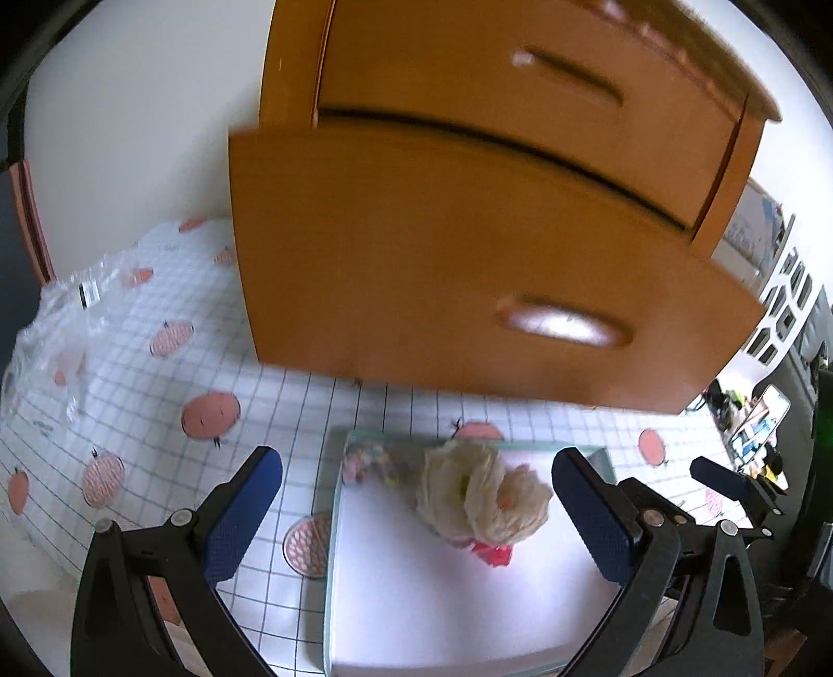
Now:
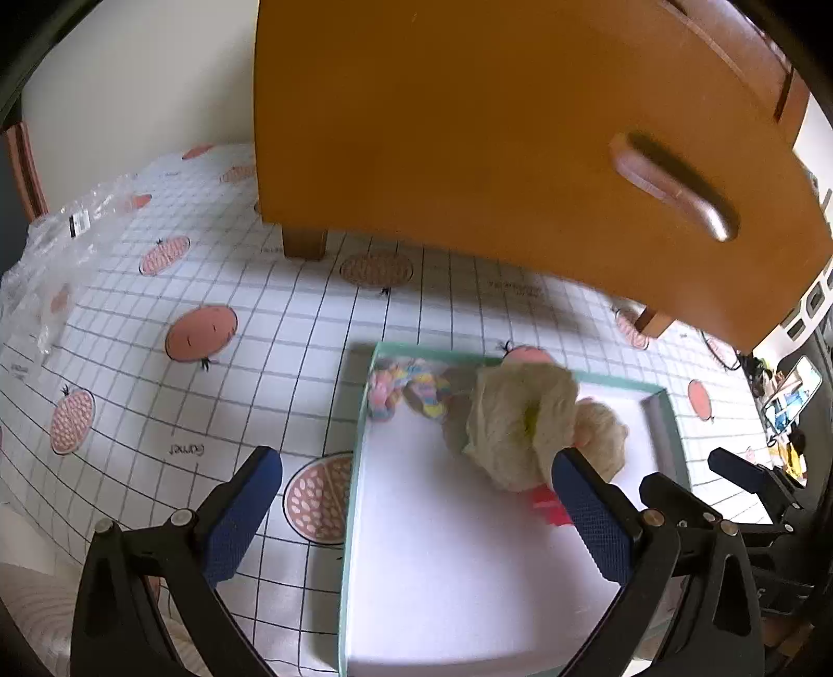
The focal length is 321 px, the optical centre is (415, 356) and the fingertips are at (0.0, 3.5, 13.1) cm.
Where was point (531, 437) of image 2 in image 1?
[463, 500]
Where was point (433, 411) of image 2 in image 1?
[392, 482]
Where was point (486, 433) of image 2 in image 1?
[428, 497]
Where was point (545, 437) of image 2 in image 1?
[472, 501]
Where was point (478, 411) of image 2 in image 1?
[424, 481]
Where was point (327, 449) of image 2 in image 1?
[314, 509]
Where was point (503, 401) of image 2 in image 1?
[443, 473]
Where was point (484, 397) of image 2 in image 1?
[429, 470]
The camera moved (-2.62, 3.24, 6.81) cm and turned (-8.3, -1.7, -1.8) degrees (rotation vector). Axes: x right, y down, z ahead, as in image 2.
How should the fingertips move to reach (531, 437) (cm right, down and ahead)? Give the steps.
In image 1: (463, 500)
Lens distortion: small
Corrected for the turn = (463, 500) rotated by (8.3, 1.7, 1.8) degrees = (466, 449)
Shift in x = 466 - 531 = -65 px
Pixels from centre = 466 - 415 = 51 px
Depth = (focal length · move right - pixels from centre · move ahead) / shift = (321 · (-2.62) - 51 · 6.81) / (-65) = (-841.02 - 347.31) / (-65) = -1188.33 / (-65) = 18.3 cm
Right of the camera ≈ 7.1 cm
Down from the camera ≈ 5.0 cm
From the fingertips = (right, down, depth) - fingertips = (7.1, 5.0, 18.3) - (0.0, 3.5, 13.1) = (7.1, 1.5, 5.2) cm
Is that point where the fingertips would close? no
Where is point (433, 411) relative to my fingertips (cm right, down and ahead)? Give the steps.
In image 1: (392, 482)
Lens distortion: small
Corrected for the turn = (392, 482) rotated by (8.3, 1.7, 1.8) degrees = (399, 430)
Shift in x = 399 - 433 = -34 px
Pixels from centre = 399 - 415 = -16 px
Depth = (focal length · move right - pixels from centre · move ahead) / shift = (321 · (-2.62) - (-16) · 6.81) / (-34) = (-841.02 - (-108.96)) / (-34) = -732.06 / (-34) = 21.5 cm
Right of the camera = (x - centre x) · depth / focal length = (433 - 415) · 21.5 / 321 = 1.2 cm
Down from the camera = (y - centre y) · depth / focal length = (411 - 356) · 21.5 / 321 = 3.7 cm
From the fingertips = (right, down, depth) - fingertips = (1.2, 3.7, 21.5) - (0.0, 3.5, 13.1) = (1.2, 0.2, 8.4) cm
Is that point where the fingertips would close? no
